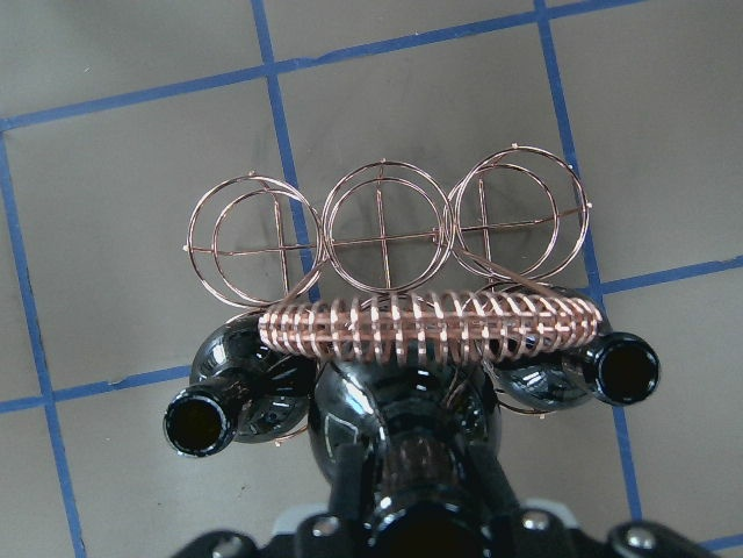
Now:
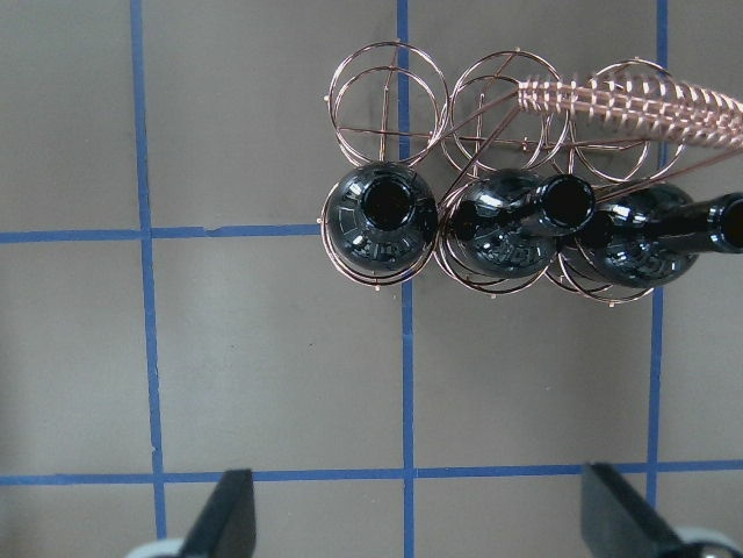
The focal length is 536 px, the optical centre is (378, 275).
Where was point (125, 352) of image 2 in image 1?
[46, 529]
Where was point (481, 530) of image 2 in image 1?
out of view
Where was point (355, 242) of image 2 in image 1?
hidden
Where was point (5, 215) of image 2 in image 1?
out of view
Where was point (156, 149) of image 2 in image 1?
[45, 307]
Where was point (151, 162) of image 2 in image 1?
[42, 322]
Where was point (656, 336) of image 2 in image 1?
[618, 414]
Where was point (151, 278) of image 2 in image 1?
[61, 445]
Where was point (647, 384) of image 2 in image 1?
[618, 468]
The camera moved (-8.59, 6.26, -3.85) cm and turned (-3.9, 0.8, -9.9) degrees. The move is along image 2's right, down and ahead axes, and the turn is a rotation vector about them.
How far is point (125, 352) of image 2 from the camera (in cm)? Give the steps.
Match in image 1: (46, 529)
Lens distortion: small
Corrected for the turn = (46, 529) rotated by (3.9, -0.8, 9.9) degrees = (9, 428)
Disparity in x = 9 - 125 = -116 px
Pixels from centre = 9 - 378 = -369 px
Depth = (focal length * move right - pixels from centre * move ahead) / disparity = (536 * (-8.59) - (-369) * (-3.85)) / (-116) = (-4604.24 - 1420.65) / (-116) = -6024.89 / (-116) = 51.9 cm
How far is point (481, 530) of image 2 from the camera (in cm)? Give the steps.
Match in image 1: out of view, so can't triangulate
Estimated depth: about 52.7 cm
